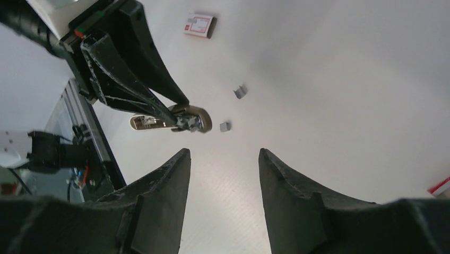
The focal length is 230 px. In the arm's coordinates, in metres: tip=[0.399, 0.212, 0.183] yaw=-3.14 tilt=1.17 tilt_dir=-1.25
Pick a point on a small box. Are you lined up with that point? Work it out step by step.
Small box: at (199, 26)
Going straight down, the gripper lands at: (304, 159)
Error right in the image ≈ -0.173 m
Error up in the image ≈ 0.244 m
Image right, in the arm's axes = (cos(yaw), sin(yaw)) = (cos(-3.14), sin(-3.14)) = (-1.000, -0.002)
Image up, in the arm's axes = (-sin(yaw), cos(yaw)) = (0.002, -1.000)
Move = error right × image right + error up × image up = -0.173 × (-1.000, -0.002) + 0.244 × (0.002, -1.000) = (0.173, -0.244) m
New position = tip + move = (0.399, 0.212) + (0.173, -0.244) = (0.572, -0.032) m
Length of the move = √(0.173² + (-0.244)²) = 0.299 m
Lined up (within 0.02 m)? 0.299 ≥ 0.02, so no
